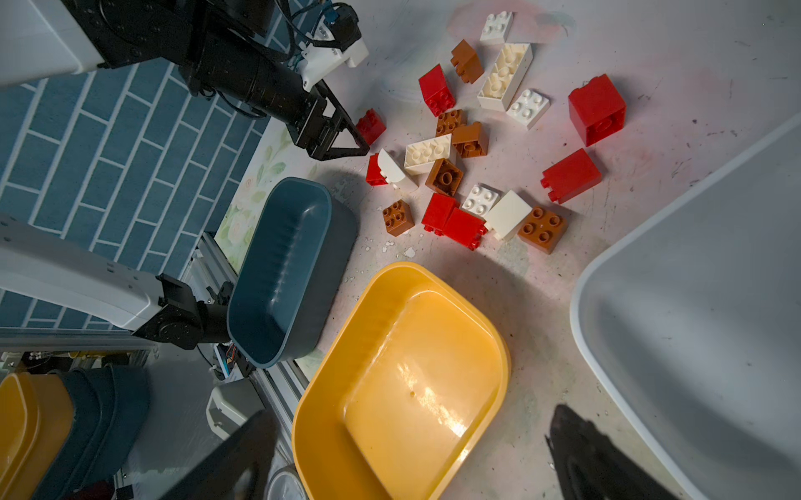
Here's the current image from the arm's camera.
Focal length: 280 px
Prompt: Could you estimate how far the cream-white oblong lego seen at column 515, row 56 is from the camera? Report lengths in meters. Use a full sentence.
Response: The distance between the lens and the cream-white oblong lego seen at column 515, row 56 is 0.317 m.

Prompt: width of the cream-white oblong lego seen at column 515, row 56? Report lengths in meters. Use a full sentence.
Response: The span of the cream-white oblong lego seen at column 515, row 56 from edge to edge is 0.036 m.

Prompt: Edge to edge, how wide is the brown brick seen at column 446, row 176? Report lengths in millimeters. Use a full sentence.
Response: The brown brick seen at column 446, row 176 is roughly 39 mm across.

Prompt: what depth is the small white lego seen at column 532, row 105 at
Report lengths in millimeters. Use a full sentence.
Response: The z-distance from the camera to the small white lego seen at column 532, row 105 is 307 mm.

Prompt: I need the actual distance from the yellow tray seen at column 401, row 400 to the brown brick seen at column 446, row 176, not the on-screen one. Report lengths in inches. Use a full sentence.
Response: The estimated distance from the brown brick seen at column 446, row 176 to the yellow tray seen at column 401, row 400 is 9.8 in.

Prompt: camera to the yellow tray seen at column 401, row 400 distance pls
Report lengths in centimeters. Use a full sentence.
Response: The distance between the lens and the yellow tray seen at column 401, row 400 is 32.0 cm.

